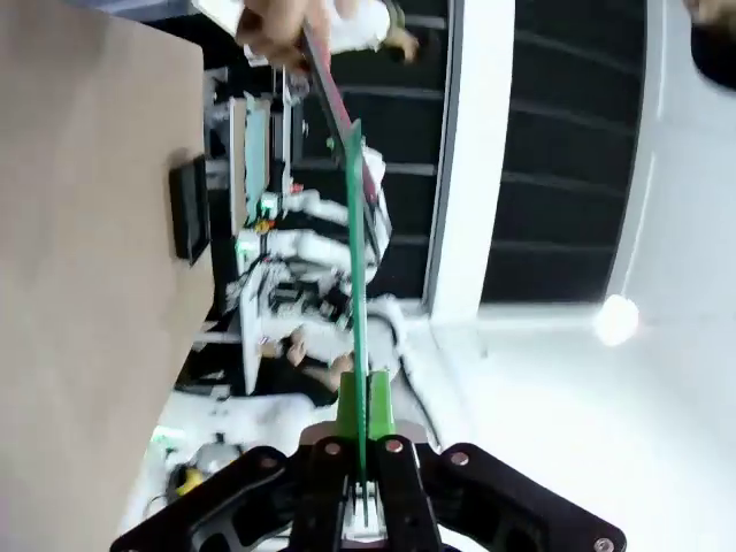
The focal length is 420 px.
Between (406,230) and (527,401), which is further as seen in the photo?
(406,230)

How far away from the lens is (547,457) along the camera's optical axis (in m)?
3.40

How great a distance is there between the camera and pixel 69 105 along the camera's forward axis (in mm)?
316

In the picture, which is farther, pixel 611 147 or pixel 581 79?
pixel 611 147

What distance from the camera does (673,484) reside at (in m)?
2.92

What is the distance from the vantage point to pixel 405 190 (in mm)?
4937

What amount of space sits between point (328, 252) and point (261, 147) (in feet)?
3.29

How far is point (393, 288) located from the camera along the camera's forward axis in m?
5.53

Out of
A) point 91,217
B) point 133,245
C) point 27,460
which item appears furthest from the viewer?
point 133,245

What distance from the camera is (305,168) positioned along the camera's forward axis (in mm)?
4702

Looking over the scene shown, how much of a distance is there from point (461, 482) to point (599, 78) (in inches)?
236.36

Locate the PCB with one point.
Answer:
(357,263)

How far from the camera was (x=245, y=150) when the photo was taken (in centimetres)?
183.9

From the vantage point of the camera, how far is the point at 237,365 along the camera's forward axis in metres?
2.48

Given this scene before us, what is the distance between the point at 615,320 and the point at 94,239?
336.9 cm

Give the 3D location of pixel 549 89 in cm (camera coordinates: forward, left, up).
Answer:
(449.9, -228.4, 242.4)

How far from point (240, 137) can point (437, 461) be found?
182.6 cm

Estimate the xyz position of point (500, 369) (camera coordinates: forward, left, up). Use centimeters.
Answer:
(463.4, -156.4, -102.2)
